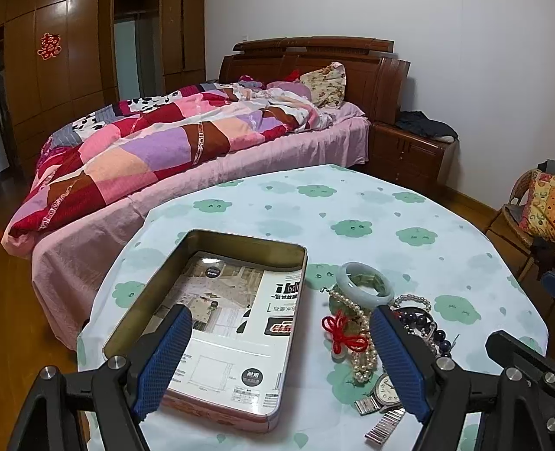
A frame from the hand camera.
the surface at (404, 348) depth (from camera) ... 7.7 cm
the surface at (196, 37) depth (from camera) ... 278.8 cm
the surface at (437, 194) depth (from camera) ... 155.7 cm
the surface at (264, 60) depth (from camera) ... 218.1 cm
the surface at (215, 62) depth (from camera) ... 297.0 cm
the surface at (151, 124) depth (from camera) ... 105.1 cm
